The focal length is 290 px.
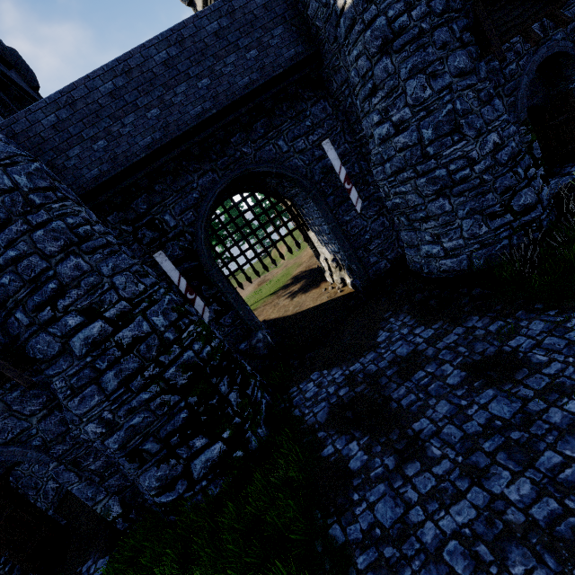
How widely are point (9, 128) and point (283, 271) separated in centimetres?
2060

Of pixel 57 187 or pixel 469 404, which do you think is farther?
pixel 57 187

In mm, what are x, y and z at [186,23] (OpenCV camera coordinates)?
(-3087, -8054, 8781)

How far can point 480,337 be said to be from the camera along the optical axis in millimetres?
6801

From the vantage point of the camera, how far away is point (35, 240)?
6.22 m

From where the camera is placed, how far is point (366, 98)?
29.0ft

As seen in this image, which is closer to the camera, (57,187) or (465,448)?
(465,448)

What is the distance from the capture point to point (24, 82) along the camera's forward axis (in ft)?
43.0

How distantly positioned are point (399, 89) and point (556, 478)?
29.7 ft

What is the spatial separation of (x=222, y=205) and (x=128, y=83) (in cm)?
540

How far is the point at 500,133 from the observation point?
7.88 meters

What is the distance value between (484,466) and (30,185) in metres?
10.4

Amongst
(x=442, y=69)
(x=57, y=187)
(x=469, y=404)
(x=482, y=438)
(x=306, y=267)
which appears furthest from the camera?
(x=306, y=267)

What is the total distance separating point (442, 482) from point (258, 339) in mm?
7513

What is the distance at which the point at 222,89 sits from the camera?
9.34 metres

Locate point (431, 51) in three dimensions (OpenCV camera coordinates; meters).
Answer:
(3.68, -6.02, 7.34)

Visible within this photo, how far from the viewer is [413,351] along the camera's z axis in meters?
7.62

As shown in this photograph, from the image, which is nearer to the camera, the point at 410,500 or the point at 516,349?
the point at 410,500

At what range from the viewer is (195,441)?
23.7ft

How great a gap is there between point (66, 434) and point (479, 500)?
8918 millimetres

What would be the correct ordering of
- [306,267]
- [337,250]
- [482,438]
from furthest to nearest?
[306,267], [337,250], [482,438]

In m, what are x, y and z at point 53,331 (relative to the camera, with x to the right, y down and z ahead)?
(-5.12, 0.95, 6.29)

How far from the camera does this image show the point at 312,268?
66.7ft
